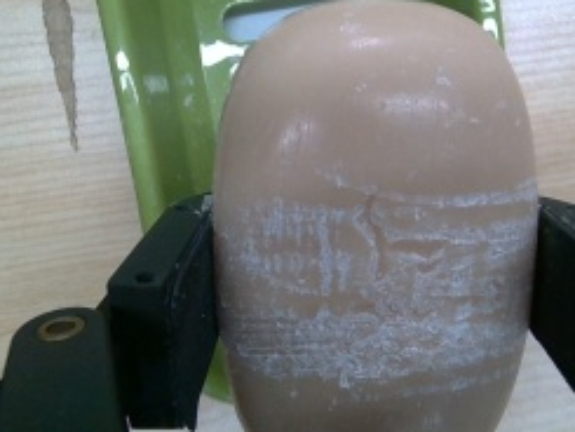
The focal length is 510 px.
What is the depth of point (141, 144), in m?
0.12
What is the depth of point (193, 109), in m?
0.14
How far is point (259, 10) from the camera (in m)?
0.14
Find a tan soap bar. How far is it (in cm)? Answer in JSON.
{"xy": [374, 177], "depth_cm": 6.8}
